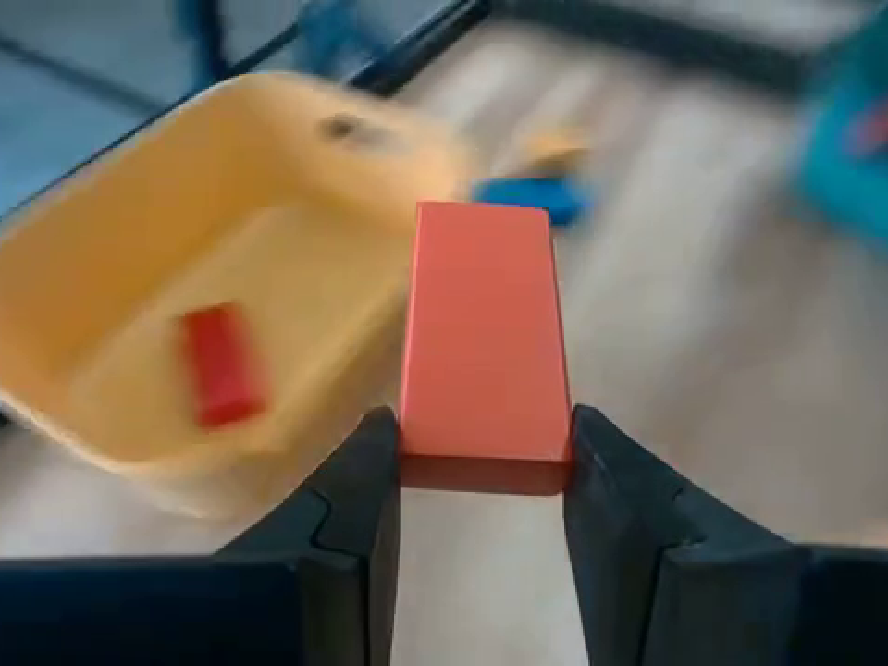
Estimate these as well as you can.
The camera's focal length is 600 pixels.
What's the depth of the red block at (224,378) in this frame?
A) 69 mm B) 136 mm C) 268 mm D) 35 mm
C

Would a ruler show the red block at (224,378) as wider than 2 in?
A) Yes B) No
B

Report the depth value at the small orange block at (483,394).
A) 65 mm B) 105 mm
B

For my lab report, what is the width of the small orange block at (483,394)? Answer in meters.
0.029 m

